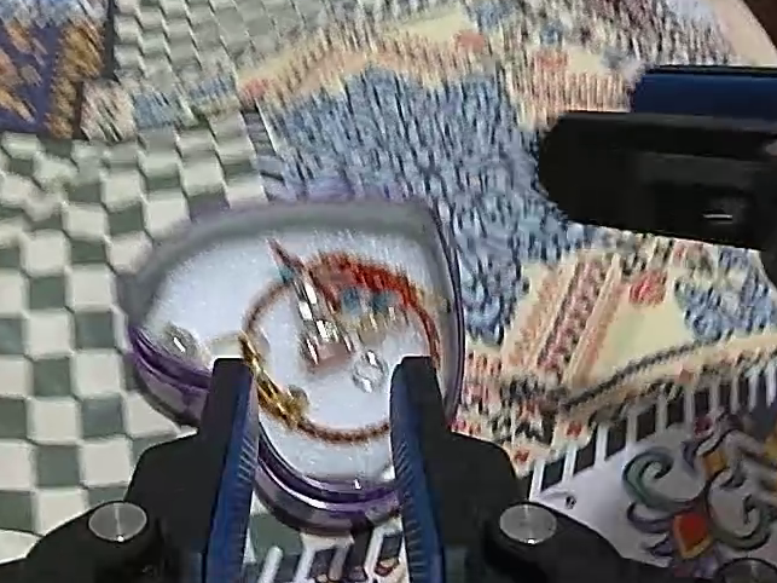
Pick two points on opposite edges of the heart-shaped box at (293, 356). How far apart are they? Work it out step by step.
Actual size ≈ 10.2 cm
Edges: (283, 202), (306, 532)
Size in pixels = sqrt((306 - 283)^2 + (532 - 202)^2) = 331 px
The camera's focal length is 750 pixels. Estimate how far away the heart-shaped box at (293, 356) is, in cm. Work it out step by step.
Distance from the camera = focal length * actual size / size in pixels = 750 * 10.2 / 331 = 23.1 cm
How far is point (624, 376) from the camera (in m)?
0.207
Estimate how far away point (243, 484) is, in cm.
9.5
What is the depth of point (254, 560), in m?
0.189
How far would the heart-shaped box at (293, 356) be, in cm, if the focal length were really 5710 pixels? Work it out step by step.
Distance from the camera = focal length * actual size / size in pixels = 5710 * 10.2 / 331 = 176.0 cm
